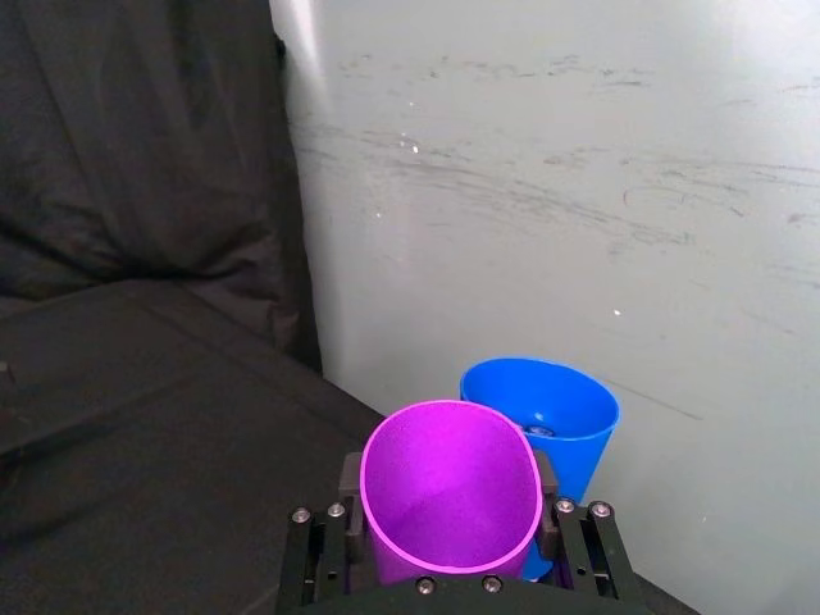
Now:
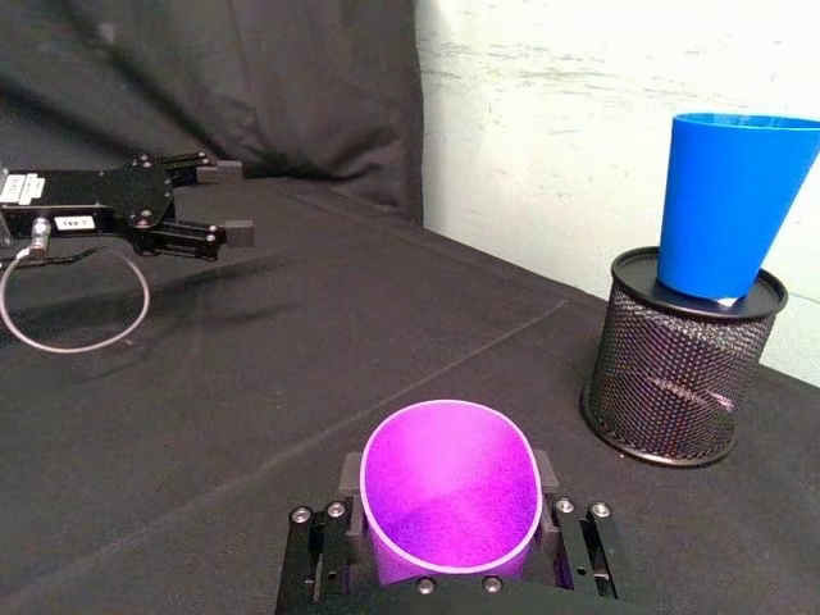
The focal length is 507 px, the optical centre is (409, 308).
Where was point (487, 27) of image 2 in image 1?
[358, 113]
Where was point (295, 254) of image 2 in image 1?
[126, 410]
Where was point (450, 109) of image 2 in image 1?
[332, 190]
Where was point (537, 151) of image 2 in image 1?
[417, 241]
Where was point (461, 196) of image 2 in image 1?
[352, 277]
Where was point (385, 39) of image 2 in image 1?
[246, 131]
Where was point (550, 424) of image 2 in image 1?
out of view
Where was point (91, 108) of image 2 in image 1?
out of view
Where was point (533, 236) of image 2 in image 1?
[423, 323]
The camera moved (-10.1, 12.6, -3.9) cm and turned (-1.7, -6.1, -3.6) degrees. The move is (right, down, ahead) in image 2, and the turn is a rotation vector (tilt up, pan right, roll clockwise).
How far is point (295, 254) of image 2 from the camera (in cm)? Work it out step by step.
In image 1: (126, 410)
Lens distortion: small
Without the rotation = (126, 410) rotated by (1.7, 6.1, 3.6) degrees = (189, 374)
Parallax in y = 374 - 254 = 120 px
Pixels from centre = 374 - 308 = 66 px
Depth = (focal length * move down - pixels from centre * move ahead) / parallax = (507 * 12.6 - 66 * (-3.9)) / 120 = (6388.2 - (-257.4)) / 120 = 6645.6 / 120 = 55.4 cm
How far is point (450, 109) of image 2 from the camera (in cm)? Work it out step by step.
In image 1: (332, 190)
Lens distortion: small
Without the rotation = (332, 190) rotated by (1.7, 6.1, 3.6) degrees = (394, 172)
Parallax in y = 172 - 109 = 63 px
Pixels from centre = 172 - 308 = -136 px
Depth = (focal length * move down - pixels from centre * move ahead) / parallax = (507 * 12.6 - (-136) * (-3.9)) / 63 = (6388.2 - 530.4) / 63 = 5857.8 / 63 = 93.0 cm
